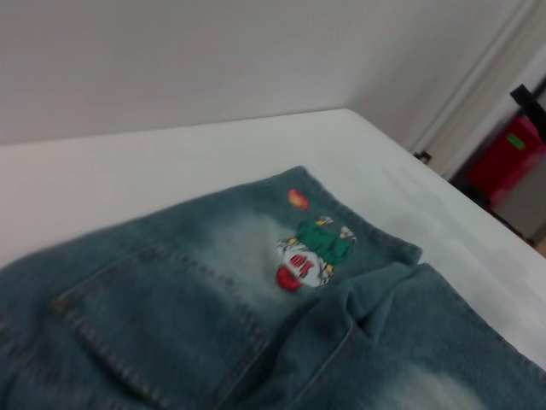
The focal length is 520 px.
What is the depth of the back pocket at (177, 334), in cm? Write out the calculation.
Real span ≈ 12.1 cm
Edges: (114, 265), (229, 390)
Apparent span = √((229 - 114)² + (390 - 265)²) = 170 px
Distance = focal length · real span / apparent span = 520 · 12.1 / 170 = 37.0 cm
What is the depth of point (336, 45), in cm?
72.9
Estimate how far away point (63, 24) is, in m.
0.39
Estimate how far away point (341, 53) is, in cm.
76.0
